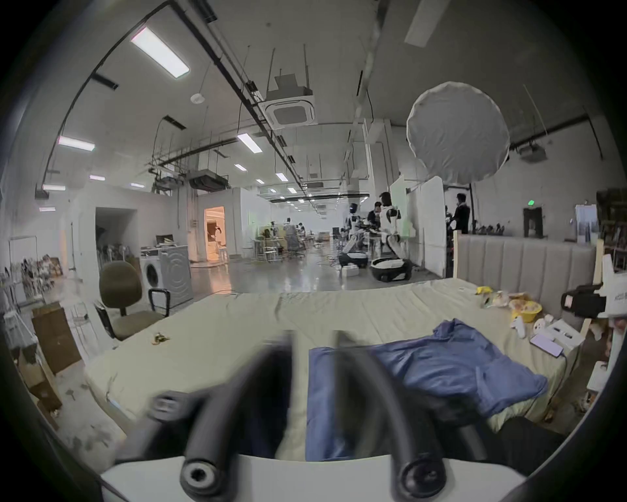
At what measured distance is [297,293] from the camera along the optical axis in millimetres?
1253

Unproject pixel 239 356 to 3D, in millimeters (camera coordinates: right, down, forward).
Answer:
(-262, 369, 557)

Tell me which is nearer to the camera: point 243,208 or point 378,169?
point 378,169

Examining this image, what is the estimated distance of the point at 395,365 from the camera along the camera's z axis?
1.493 ft

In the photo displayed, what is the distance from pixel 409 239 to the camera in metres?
4.26

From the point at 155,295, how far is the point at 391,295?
2.93 meters

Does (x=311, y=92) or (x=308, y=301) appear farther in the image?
(x=311, y=92)

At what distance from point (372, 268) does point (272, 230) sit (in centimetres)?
445.8

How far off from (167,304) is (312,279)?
114.87 inches

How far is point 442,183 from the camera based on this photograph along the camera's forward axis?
2.38 m

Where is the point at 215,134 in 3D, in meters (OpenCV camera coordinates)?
(-3.771, -4.485, 5.534)

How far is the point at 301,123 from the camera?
3317mm

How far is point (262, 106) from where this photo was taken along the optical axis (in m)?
2.63

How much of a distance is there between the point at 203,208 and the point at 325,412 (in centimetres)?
844.4

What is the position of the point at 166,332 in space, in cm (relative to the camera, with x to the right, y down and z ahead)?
(-71.5, 39.0, 65.7)

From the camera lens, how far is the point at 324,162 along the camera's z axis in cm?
780.7

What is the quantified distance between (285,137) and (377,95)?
4154mm

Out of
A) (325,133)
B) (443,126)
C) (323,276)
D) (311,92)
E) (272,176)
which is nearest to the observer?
(443,126)

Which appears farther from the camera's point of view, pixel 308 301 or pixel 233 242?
pixel 233 242

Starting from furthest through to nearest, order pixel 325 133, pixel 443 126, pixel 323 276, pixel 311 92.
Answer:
pixel 325 133
pixel 323 276
pixel 311 92
pixel 443 126

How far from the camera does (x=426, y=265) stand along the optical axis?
3298mm

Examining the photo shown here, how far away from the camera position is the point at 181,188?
6.25 meters

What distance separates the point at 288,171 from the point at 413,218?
581.4cm
